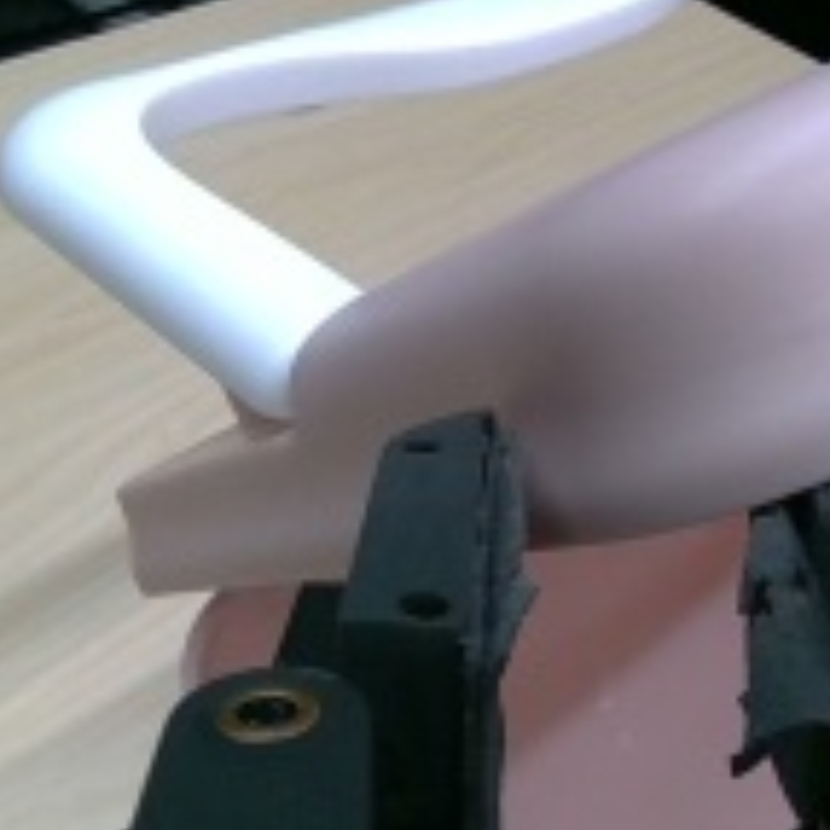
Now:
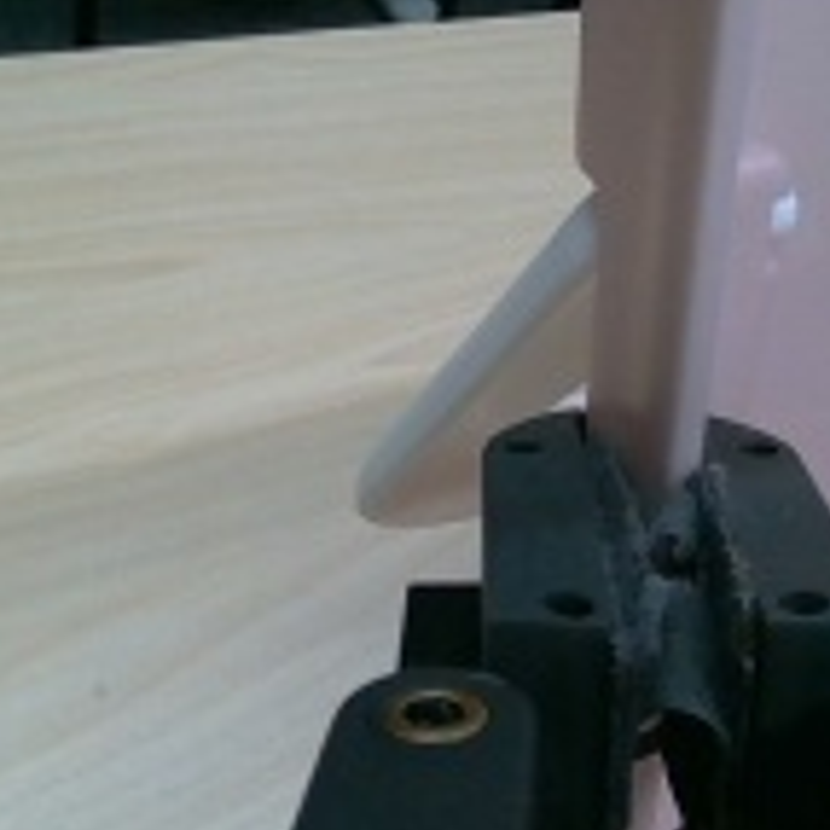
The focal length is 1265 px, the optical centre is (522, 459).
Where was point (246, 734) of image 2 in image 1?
out of view
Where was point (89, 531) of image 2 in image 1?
out of view
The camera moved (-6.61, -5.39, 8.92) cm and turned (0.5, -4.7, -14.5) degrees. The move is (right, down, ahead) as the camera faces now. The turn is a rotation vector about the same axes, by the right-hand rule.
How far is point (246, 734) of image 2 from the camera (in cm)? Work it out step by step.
Same point in image 1: out of view, so can't triangulate
Depth ≈ 28.1 cm
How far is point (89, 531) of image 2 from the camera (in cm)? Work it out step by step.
Same point in image 1: out of view, so can't triangulate
Depth ≈ 30.6 cm
